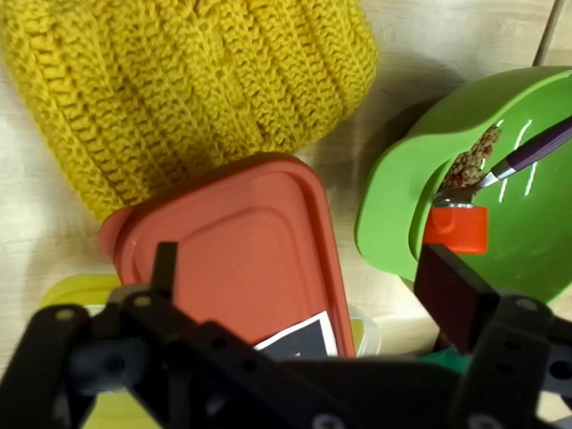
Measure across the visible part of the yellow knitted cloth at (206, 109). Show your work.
Real size ≈ 19.7 cm
Opposite edges: (30, 109), (354, 109)
Apparent size = 354 - 30 = 324 px
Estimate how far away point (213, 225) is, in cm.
21.9
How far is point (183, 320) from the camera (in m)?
0.106
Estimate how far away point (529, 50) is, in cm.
34.8
